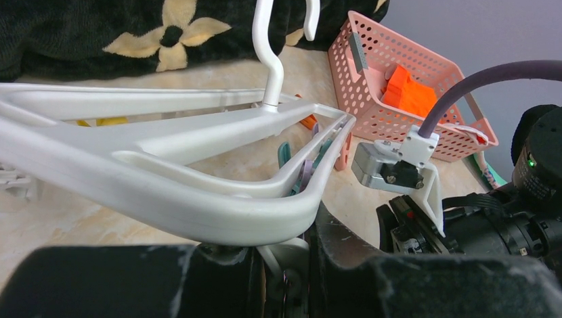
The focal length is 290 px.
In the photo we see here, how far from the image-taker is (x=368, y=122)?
0.424 metres

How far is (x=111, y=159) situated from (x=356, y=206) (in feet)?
1.167

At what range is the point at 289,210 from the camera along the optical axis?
0.075m

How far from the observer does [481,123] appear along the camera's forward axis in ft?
1.724

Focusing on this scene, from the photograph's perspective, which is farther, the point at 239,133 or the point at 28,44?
the point at 28,44

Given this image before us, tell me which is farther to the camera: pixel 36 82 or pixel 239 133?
pixel 36 82

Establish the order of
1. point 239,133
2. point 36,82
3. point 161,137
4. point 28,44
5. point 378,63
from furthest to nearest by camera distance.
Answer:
point 378,63 → point 36,82 → point 28,44 → point 239,133 → point 161,137

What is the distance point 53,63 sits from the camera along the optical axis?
0.851ft

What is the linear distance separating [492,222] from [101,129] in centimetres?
23.6

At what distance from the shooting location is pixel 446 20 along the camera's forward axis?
0.660 meters

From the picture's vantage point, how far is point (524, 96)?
1.940ft

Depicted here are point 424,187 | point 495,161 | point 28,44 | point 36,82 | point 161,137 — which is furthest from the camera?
point 495,161

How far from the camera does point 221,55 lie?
373 mm

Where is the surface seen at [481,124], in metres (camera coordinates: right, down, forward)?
(0.368, -0.064, 0.525)

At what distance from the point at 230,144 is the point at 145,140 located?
0.064m

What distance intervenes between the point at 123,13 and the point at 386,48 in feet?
1.510

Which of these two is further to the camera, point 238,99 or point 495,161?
point 495,161

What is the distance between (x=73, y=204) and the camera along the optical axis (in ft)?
0.804

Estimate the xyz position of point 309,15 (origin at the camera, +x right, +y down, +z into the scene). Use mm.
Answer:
(23, -115, 233)

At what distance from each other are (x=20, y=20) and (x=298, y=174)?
0.715 ft

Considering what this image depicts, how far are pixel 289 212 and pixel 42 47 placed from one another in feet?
0.867

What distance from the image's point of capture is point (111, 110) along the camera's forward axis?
0.507 feet

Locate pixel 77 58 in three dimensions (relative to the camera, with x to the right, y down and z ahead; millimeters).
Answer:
(-184, -91, 264)
